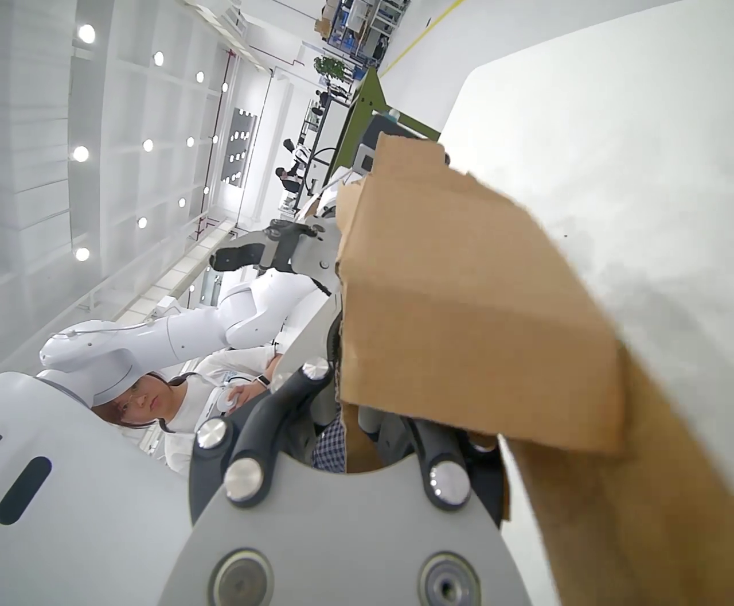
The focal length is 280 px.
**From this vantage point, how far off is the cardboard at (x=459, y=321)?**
Around 0.06 m.

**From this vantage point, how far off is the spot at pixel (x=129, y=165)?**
Around 4.21 m.

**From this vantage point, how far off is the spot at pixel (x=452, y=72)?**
Around 1.92 m.

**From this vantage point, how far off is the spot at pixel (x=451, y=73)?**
Around 1.93 m.

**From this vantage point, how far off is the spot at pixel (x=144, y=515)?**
Around 0.30 m.

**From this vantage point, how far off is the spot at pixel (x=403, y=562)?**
Around 0.04 m.

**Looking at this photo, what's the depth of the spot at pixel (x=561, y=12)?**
That's 1.02 m.

